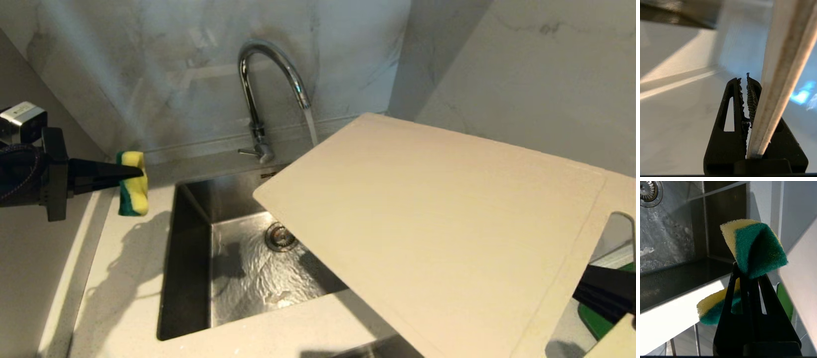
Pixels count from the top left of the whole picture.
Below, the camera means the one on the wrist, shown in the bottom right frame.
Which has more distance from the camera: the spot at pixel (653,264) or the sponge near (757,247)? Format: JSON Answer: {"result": "spot at pixel (653,264)"}
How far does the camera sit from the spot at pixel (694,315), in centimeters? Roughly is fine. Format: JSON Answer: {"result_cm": 44}
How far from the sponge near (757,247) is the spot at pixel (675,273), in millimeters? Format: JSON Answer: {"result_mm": 474}
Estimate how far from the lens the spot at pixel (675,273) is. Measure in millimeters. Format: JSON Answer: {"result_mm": 538}
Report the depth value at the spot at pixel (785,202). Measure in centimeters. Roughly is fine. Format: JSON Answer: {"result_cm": 65}
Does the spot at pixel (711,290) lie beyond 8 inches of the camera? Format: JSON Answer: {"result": true}
